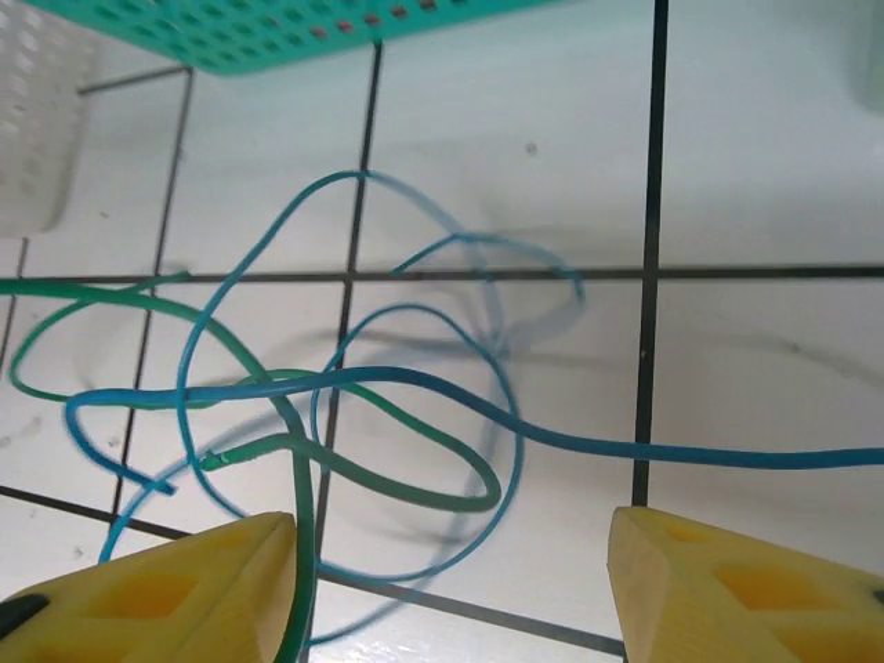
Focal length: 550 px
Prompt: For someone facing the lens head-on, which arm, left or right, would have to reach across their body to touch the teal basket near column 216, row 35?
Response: left

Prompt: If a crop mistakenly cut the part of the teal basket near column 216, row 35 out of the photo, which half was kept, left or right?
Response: right

